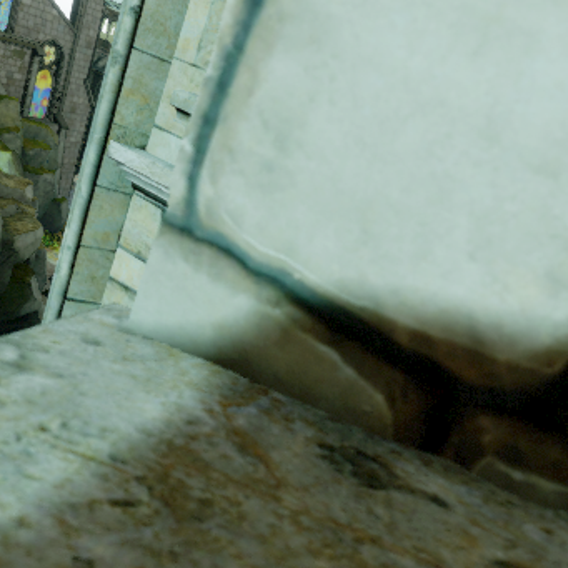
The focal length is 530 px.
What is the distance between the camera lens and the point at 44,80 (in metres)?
47.3

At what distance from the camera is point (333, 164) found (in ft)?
1.61

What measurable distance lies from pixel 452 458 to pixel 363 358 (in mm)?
124

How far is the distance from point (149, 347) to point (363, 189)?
29cm

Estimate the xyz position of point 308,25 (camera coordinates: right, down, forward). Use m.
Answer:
(0.02, -0.23, 0.48)

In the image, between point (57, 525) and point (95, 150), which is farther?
point (95, 150)

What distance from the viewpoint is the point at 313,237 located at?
1.67 feet

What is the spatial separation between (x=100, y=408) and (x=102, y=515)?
0.42 feet

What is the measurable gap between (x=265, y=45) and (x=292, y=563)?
0.43 metres

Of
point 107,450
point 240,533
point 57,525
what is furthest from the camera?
point 107,450

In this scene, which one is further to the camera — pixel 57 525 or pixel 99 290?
pixel 99 290

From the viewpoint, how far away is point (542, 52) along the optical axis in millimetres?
415

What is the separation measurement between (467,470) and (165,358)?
0.32 metres

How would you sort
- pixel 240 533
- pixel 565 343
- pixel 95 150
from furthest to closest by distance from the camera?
pixel 95 150, pixel 565 343, pixel 240 533

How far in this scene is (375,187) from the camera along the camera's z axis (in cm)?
48

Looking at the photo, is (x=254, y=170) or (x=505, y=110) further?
(x=254, y=170)

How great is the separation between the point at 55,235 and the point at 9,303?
49.6ft

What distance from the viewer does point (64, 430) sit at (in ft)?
1.39

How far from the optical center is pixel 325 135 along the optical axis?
19.3 inches

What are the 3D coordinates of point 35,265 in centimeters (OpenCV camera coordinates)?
(-1211, -88, 2596)

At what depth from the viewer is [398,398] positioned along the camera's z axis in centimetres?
51

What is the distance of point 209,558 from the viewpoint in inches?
13.1

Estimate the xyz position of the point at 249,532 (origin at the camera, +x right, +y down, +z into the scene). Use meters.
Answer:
(-0.02, 0.17, 0.36)
